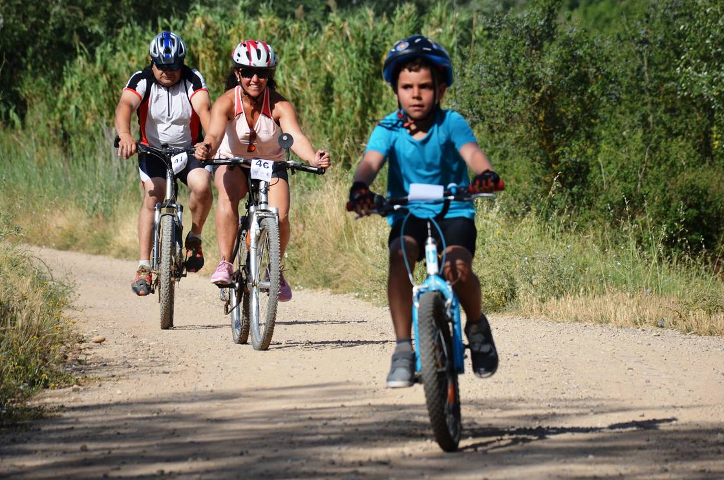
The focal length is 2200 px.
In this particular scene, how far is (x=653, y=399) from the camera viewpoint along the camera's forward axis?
463 inches

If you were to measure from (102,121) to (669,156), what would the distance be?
1189cm

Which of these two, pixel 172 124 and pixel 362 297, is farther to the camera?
pixel 362 297

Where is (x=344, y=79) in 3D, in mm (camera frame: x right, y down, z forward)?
(-263, -2459, 33884)

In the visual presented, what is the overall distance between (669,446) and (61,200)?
2434cm

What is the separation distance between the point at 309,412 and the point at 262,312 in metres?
3.99

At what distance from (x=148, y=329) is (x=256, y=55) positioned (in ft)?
10.0

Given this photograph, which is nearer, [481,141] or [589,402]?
[589,402]

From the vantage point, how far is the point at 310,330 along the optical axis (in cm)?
1722

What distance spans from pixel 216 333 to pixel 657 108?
23231mm

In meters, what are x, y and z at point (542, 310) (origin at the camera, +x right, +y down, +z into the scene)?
(1.54, 0.60, 18.78)

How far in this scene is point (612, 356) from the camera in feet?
47.8

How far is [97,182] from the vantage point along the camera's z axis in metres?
33.4

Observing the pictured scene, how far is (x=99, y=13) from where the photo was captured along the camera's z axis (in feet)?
169

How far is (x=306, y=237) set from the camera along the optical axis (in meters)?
25.2

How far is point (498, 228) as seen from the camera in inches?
850

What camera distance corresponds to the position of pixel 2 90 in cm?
5148

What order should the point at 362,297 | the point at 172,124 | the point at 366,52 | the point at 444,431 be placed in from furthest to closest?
the point at 366,52 → the point at 362,297 → the point at 172,124 → the point at 444,431

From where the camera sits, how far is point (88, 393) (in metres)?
12.2

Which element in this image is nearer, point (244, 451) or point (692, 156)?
point (244, 451)

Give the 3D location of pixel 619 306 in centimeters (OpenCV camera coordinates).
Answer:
(213, 55, 1825)

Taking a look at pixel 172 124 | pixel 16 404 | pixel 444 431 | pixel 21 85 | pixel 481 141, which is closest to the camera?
pixel 444 431

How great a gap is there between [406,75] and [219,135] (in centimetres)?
513
